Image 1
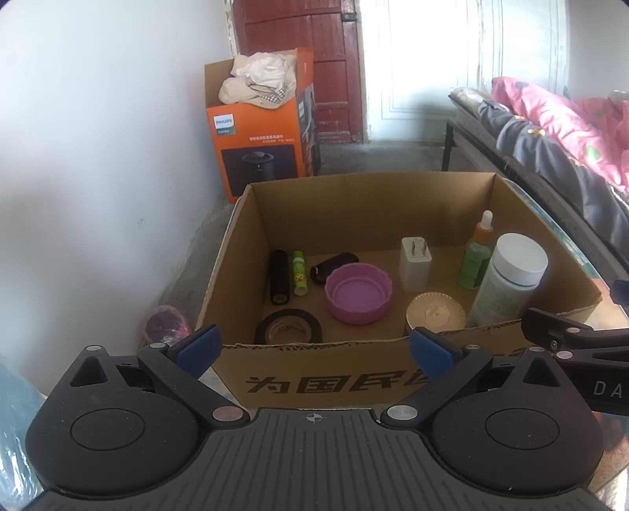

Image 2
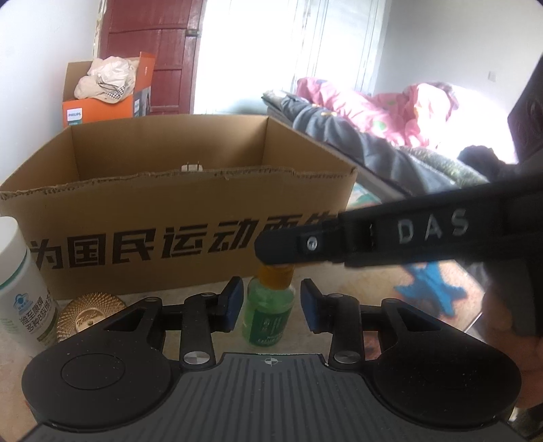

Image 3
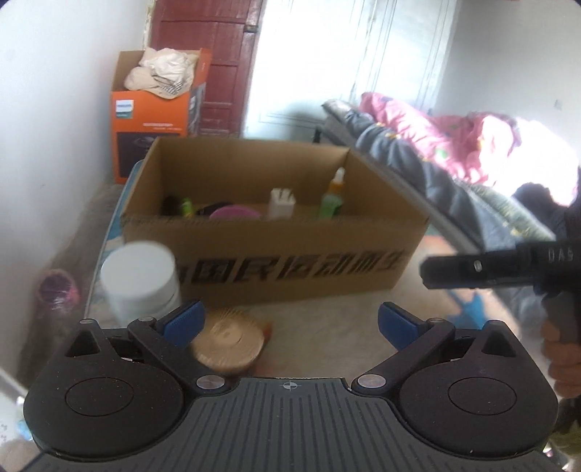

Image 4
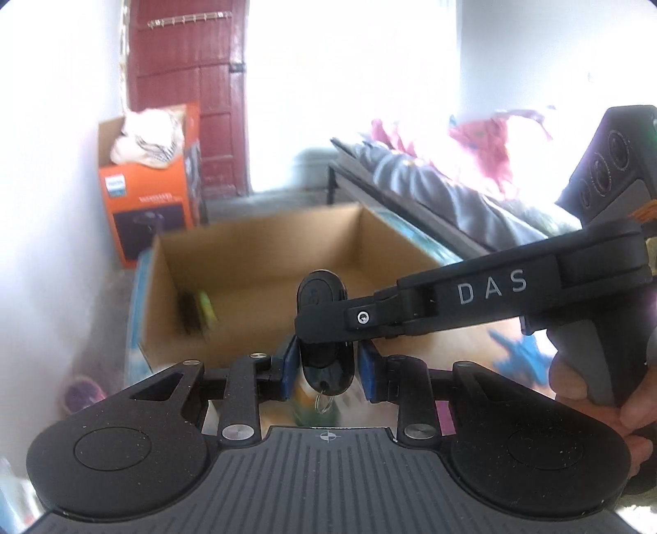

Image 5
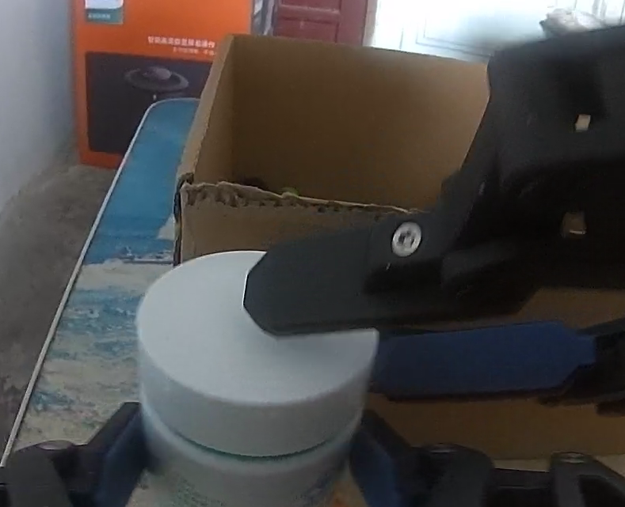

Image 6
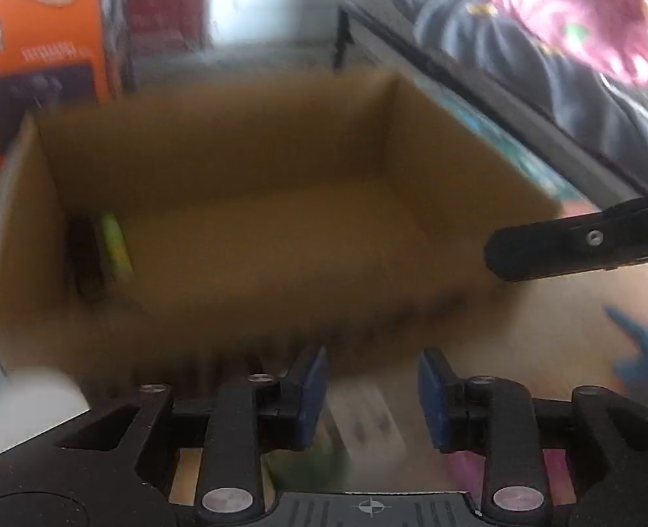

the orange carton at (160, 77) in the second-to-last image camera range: 1236 millimetres
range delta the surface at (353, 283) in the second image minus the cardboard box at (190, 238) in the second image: 67 millimetres
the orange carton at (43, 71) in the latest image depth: 1038 millimetres
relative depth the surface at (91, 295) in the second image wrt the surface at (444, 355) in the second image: 78 millimetres
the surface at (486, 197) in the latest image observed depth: 308 millimetres
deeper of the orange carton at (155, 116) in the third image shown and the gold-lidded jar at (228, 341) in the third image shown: the orange carton
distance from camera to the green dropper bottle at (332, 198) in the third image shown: 369 millimetres
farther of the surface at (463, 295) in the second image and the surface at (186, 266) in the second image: the surface at (463, 295) in the second image
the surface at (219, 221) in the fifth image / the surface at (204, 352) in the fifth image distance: 56 millimetres
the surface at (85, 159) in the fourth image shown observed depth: 958 millimetres
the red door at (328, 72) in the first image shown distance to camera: 1578 millimetres
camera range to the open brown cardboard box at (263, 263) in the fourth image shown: 431 millimetres
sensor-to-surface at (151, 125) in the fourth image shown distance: 1082 millimetres
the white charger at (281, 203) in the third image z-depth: 352 millimetres
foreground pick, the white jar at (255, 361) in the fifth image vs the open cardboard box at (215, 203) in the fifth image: the white jar
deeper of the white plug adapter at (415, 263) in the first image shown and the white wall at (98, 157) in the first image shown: the white wall
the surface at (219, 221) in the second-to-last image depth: 153 millimetres
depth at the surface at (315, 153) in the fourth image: 2007 millimetres
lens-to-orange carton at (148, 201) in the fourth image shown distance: 1110 millimetres
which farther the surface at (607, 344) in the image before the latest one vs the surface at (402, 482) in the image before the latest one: the surface at (607, 344) in the image before the latest one
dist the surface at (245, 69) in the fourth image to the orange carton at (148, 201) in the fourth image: 1074 millimetres
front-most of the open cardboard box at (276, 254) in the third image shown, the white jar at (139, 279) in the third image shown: the white jar
